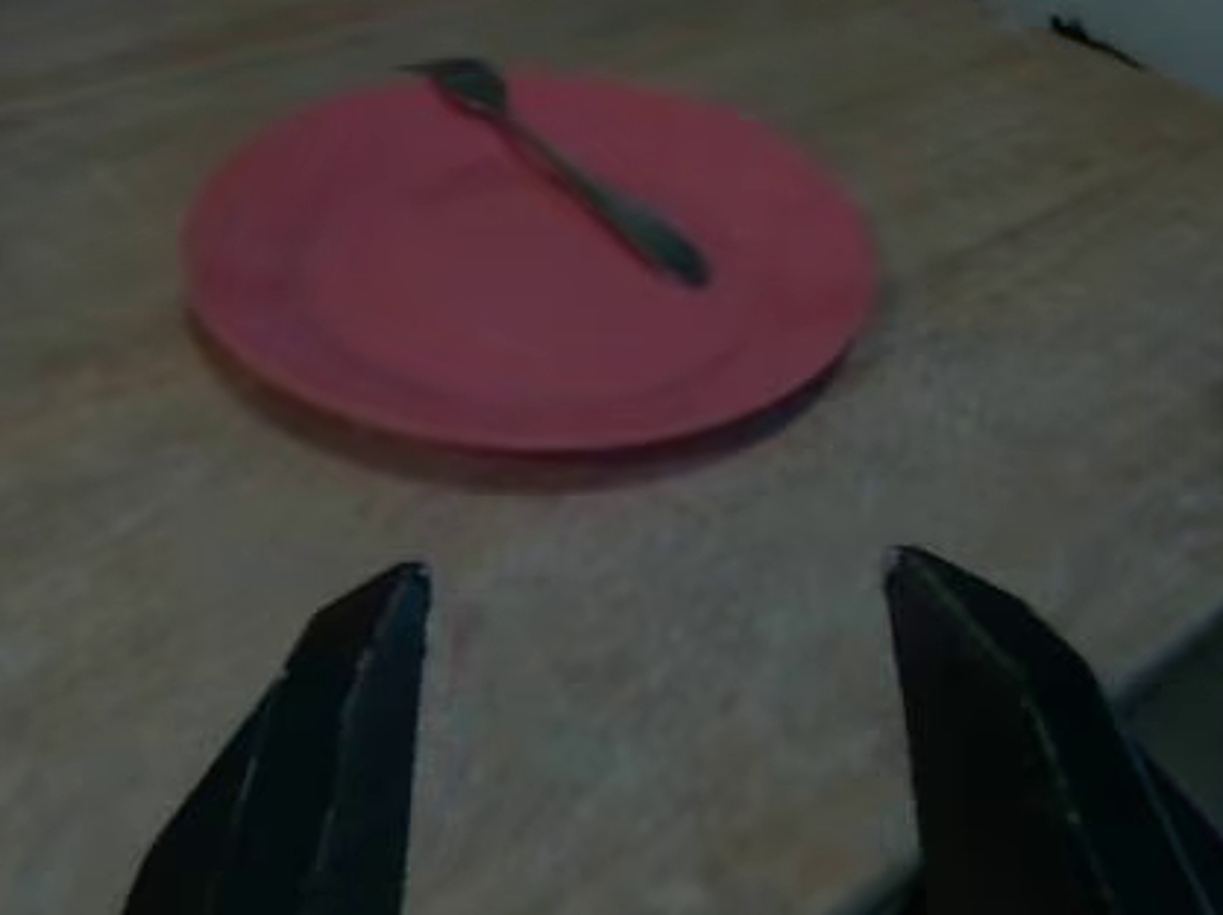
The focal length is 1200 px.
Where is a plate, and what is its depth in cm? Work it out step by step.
Position in the image: (526, 262)
Edges: (183, 265), (875, 265)
Apparent size = 875 - 183 = 692 px
True size ≈ 20.0 cm
Depth = focal length * true size / apparent size = 1200 * 20.0 / 692 = 34.7 cm
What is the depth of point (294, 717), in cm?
8.4
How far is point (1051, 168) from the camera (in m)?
0.437
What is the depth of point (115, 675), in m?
0.243
